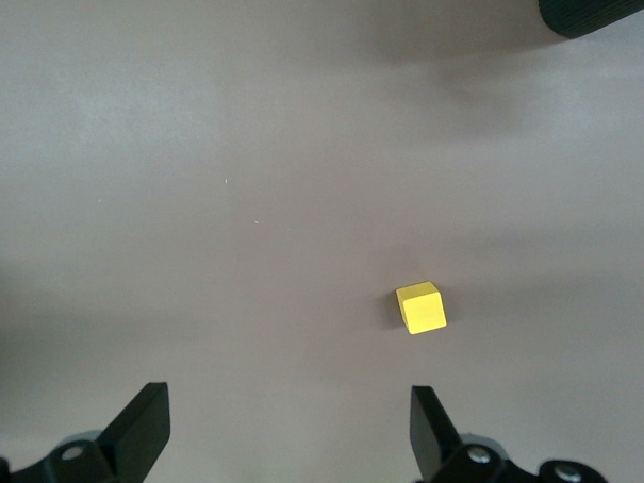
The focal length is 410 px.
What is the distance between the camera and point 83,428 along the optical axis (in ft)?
2.051

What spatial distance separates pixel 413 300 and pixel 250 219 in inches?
9.48

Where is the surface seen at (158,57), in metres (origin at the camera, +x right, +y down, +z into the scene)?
(-0.207, -0.232, 0.518)

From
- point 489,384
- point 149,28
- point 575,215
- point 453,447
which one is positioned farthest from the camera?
point 489,384

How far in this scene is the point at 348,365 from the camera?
23.67 inches

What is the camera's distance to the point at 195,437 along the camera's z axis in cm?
62.7

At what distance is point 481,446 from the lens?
4.25 inches

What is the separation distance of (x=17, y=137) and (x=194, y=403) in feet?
1.450

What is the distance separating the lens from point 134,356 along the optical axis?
1.971 feet

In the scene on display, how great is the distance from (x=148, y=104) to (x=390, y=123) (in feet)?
1.025

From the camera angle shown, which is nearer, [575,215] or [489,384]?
[575,215]

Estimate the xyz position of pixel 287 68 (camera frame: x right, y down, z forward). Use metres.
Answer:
(-0.043, -0.218, 0.520)

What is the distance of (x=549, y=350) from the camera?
594 mm

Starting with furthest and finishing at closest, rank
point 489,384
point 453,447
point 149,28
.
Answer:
point 489,384, point 149,28, point 453,447

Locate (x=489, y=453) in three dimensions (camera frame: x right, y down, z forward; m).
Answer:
(0.042, 0.054, 0.103)

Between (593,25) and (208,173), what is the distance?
487 millimetres

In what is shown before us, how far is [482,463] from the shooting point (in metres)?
0.100

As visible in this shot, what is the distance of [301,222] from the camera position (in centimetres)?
55.9

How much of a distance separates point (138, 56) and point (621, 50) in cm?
60.4

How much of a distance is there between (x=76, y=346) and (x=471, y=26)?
2.279ft

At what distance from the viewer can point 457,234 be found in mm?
561

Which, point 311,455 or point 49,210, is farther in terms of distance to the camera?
point 311,455

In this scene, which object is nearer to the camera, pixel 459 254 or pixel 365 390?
pixel 459 254
